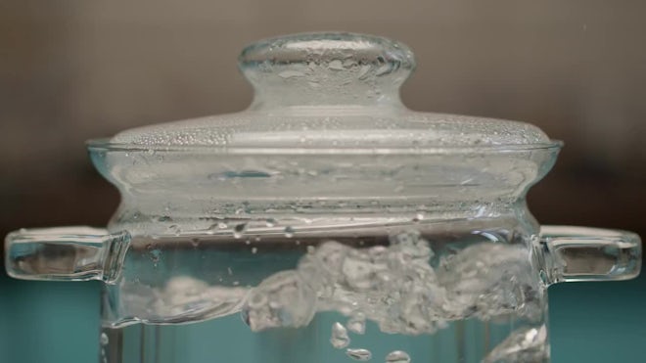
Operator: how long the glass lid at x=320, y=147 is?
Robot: 15.8 centimeters
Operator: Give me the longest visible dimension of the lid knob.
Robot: 6.3 centimeters
